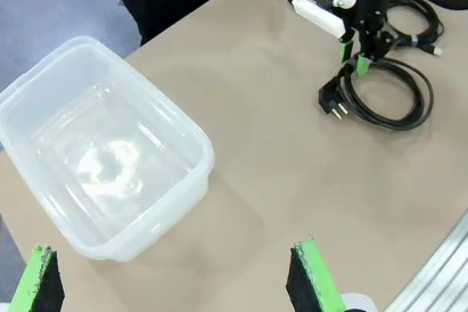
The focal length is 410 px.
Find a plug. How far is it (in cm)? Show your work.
Location: (329, 93)
Edges: (327, 83), (335, 117)
Size in pixels = sqrt((335 - 327)^2 + (117 - 83)^2) = 35 px
True size ≈ 5.2 cm
Distance = focal length * true size / size in pixels = 410 * 5.2 / 35 = 60.9 cm
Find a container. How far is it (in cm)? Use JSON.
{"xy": [114, 162], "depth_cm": 63.9}
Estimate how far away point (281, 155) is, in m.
0.592
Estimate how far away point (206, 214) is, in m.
0.572
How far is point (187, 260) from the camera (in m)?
0.545
